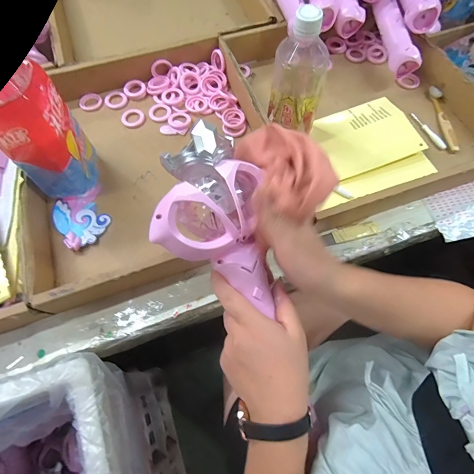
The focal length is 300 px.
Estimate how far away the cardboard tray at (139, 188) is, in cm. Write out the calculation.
Opposite edges: (33, 301), (273, 301)
Physical size: about 35.3 cm
Size in the image = 273 - 33 = 240 px
Distance from the camera = focal length * physical size / size in the image = 300 * 35.3 / 240 = 44.1 cm
